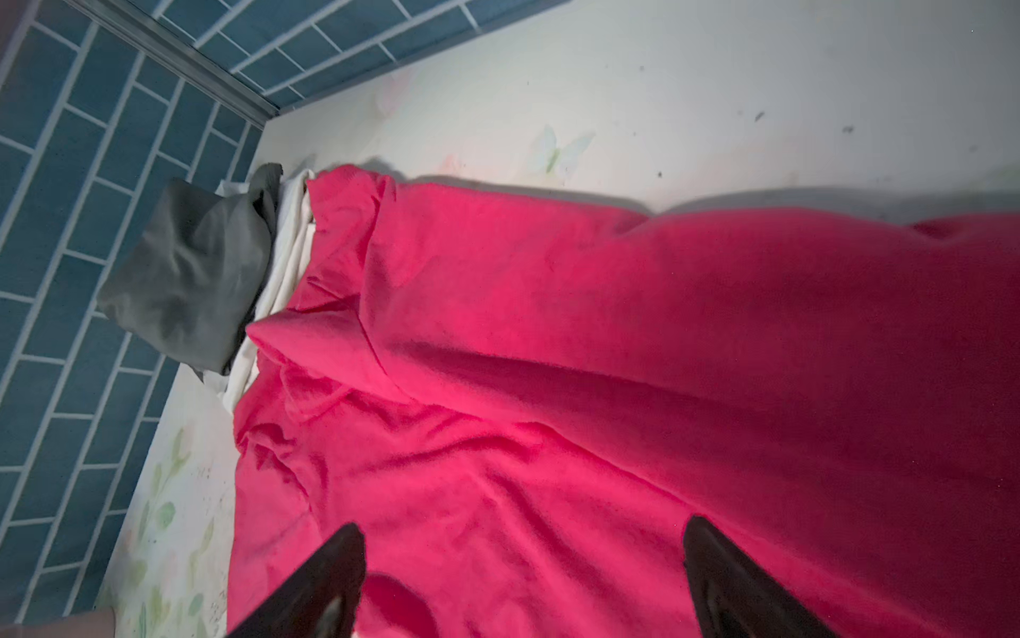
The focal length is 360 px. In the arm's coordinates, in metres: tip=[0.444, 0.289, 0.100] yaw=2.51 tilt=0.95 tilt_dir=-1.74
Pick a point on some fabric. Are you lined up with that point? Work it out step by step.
Fabric: at (543, 377)
Going straight down, the gripper lands at: (609, 508)
Error right in the picture: about -0.024 m
Error up in the picture: about 0.055 m
Picture right, in the arm's axes = (cos(yaw), sin(yaw)) = (cos(2.51), sin(2.51)) = (-0.807, 0.590)
Picture up, in the arm's axes = (-sin(yaw), cos(yaw)) = (-0.590, -0.807)
Move = error right * picture right + error up * picture up = -0.024 * (-0.807, 0.590) + 0.055 * (-0.590, -0.807) = (-0.013, -0.059) m
Goal = tip + move = (0.444, 0.289) + (-0.013, -0.059) = (0.431, 0.230) m
Length of the move = sqrt((-0.013)^2 + (-0.059)^2) = 0.060 m
Lined up (within 0.02 m)? 0.060 >= 0.02, so no
